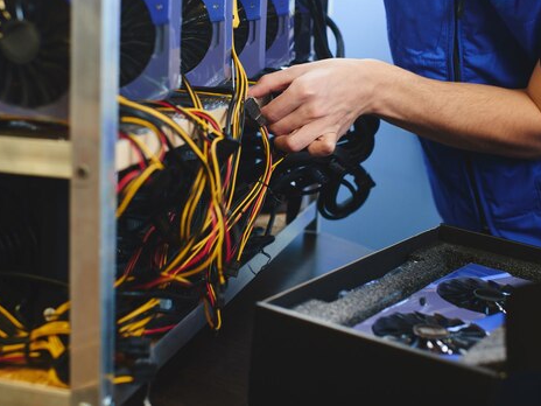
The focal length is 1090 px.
1. Depth of the blue graphics card at 448,312 from the viewer?
[A] 1174 mm
[B] 2165 mm
A
2. What's the straight distance from pixel 475,30 over to the blue graphics card at 448,312?
[A] 279 mm
[B] 493 mm
B
3. how much further back is pixel 475,30 compared to pixel 96,64
[A] 953 mm
[B] 566 mm
[C] 336 mm
B
4. What distance separates pixel 37,229 from the camera?
[A] 321 mm
[B] 600 mm
[C] 1123 mm
C
